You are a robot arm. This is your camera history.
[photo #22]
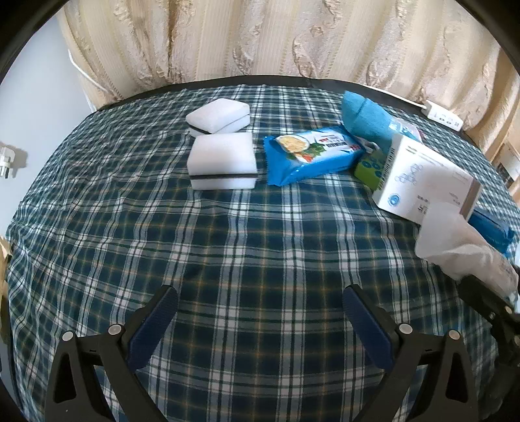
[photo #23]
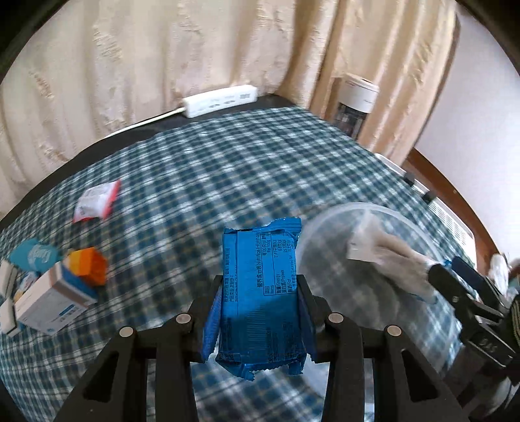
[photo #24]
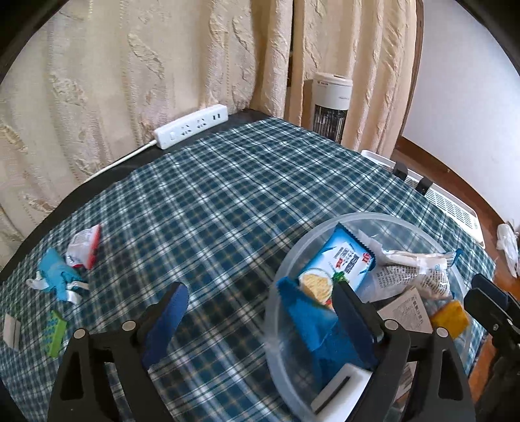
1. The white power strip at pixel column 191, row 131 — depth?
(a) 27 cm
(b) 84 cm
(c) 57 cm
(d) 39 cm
(d) 39 cm
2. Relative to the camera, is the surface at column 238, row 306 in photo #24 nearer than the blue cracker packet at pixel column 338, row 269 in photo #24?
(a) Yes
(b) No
(b) No
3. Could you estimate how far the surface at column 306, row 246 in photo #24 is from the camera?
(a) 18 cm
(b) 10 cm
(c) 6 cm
(a) 18 cm
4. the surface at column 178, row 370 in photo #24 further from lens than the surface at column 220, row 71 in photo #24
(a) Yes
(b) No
(b) No
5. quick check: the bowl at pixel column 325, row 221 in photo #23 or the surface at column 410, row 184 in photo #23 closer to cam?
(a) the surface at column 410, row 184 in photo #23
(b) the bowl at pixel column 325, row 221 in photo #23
(b) the bowl at pixel column 325, row 221 in photo #23
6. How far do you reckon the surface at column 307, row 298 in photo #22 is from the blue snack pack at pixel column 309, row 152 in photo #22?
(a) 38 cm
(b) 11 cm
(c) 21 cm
(b) 11 cm
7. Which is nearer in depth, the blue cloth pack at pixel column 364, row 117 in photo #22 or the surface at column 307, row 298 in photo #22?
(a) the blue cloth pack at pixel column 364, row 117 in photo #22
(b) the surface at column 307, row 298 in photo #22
(b) the surface at column 307, row 298 in photo #22
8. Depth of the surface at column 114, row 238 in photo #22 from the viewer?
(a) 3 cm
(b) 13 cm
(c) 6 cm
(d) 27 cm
(b) 13 cm
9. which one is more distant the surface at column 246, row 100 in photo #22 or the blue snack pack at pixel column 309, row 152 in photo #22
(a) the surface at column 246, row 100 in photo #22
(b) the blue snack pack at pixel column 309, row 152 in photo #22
(a) the surface at column 246, row 100 in photo #22
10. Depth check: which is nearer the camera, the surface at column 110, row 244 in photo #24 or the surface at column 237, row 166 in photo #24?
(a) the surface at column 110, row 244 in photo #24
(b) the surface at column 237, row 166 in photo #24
(a) the surface at column 110, row 244 in photo #24
